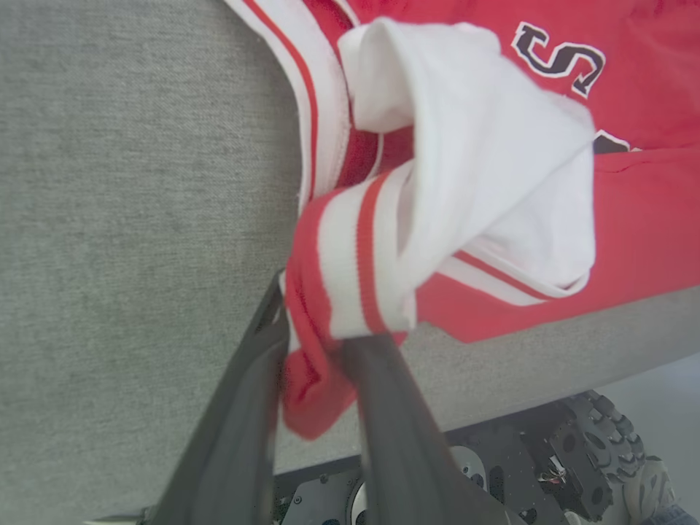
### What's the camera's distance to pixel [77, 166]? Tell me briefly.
Pixel [77, 166] sits 12.0cm from the camera.

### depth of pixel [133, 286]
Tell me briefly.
The scene depth at pixel [133, 286] is 13.0cm.

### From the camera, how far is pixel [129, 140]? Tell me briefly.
Pixel [129, 140] has a depth from the camera of 12.4cm.

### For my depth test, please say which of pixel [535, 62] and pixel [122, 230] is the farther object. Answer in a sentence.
Of pixel [535, 62] and pixel [122, 230], the camera is farther from pixel [535, 62].

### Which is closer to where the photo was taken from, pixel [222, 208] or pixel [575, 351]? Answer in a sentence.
Between pixel [222, 208] and pixel [575, 351], the one that comes first in depth is pixel [222, 208].

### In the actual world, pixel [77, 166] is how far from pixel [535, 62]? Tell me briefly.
The distance from pixel [77, 166] to pixel [535, 62] is 20.9cm.

